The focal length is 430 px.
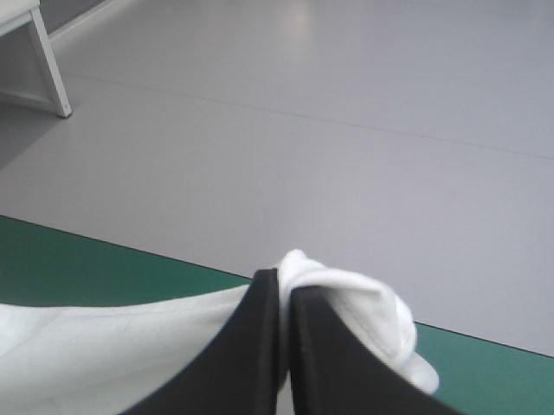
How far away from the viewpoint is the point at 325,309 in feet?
0.311

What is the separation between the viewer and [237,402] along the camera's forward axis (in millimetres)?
62

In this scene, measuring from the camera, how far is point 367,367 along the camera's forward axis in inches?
2.86

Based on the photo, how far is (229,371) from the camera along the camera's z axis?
71 millimetres

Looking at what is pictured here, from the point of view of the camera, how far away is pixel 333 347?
79 mm

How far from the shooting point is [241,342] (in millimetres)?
81

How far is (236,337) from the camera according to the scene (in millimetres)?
83

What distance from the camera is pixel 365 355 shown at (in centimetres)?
7.7
